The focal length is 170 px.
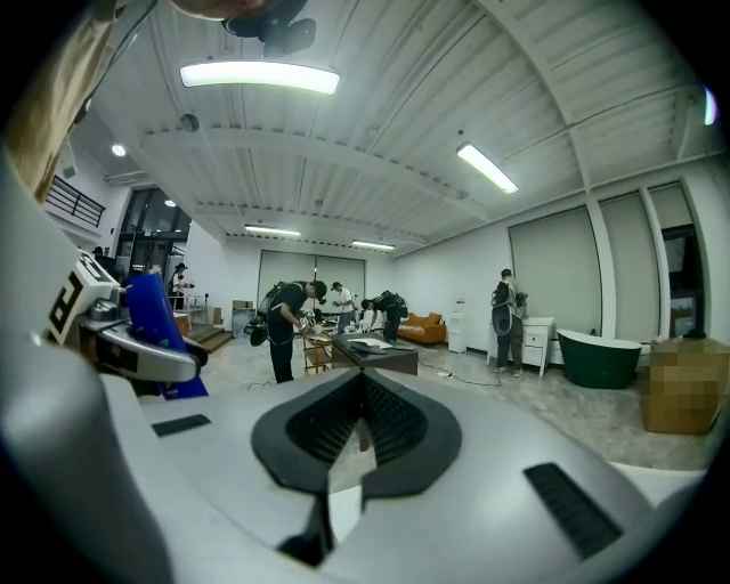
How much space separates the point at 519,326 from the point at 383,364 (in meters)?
2.400

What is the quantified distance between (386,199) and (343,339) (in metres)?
2.437

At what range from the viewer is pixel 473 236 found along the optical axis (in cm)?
340.7

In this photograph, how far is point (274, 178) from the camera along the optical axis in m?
2.162

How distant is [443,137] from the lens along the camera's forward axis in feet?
4.760

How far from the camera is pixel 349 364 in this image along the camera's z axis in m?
1.241

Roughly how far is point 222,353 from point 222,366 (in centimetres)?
76.2

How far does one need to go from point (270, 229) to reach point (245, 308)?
2.275 metres

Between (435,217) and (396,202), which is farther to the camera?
(435,217)

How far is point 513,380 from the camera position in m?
1.737

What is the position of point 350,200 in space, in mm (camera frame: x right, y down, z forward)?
(-242, -1489, 2866)

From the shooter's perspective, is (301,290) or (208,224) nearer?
(301,290)

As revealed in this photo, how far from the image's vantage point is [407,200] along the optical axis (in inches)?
111.51

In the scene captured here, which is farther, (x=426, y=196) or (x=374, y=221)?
(x=374, y=221)

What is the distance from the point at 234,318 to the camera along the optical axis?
3.774 meters

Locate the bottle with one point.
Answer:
(152, 318)

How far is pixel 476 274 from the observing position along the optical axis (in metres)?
3.342

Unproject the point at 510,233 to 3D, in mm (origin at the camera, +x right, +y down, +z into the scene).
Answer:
(2854, -996, 2696)
